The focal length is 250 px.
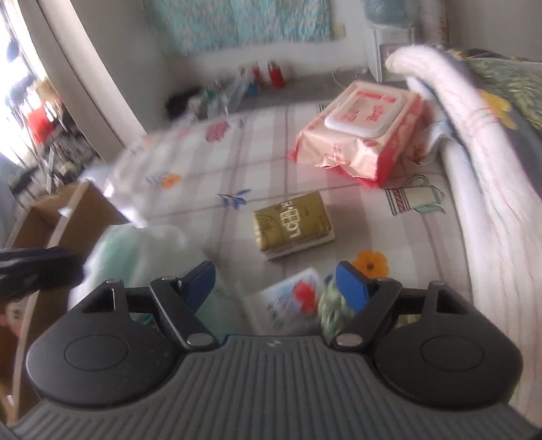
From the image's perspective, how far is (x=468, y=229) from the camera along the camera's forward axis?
22.6 cm

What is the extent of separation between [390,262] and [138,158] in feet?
1.925

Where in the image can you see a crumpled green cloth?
[330, 304]

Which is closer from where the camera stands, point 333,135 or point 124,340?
point 124,340

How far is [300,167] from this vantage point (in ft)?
1.196

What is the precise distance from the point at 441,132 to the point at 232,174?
32.1 centimetres

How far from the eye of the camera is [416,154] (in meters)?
0.302

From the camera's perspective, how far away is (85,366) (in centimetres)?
3.9

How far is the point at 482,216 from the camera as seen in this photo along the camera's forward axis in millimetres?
206

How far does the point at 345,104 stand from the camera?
0.336 m

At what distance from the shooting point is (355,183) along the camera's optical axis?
1.041ft

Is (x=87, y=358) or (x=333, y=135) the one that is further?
(x=333, y=135)

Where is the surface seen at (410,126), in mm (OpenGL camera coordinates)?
(185, 120, -299)

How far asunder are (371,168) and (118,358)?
0.926 ft

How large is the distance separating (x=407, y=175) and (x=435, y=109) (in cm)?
11.9

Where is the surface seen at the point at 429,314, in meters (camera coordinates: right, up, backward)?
(0.047, -0.031, -0.063)

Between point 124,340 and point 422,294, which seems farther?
point 422,294

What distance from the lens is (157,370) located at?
0.148 ft
